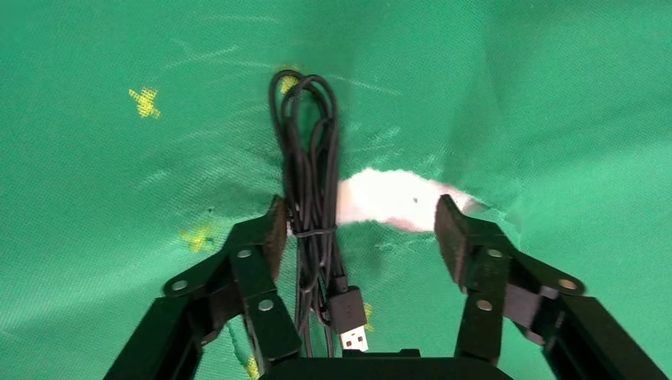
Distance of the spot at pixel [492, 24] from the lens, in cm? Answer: 16.9 cm
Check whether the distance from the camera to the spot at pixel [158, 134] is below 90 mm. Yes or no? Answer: No
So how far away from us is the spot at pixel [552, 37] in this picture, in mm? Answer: 171 mm
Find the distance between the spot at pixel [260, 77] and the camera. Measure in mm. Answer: 163 mm
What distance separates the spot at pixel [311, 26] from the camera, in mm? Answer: 163 mm
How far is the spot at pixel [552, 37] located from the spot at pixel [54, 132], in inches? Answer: 9.7 in
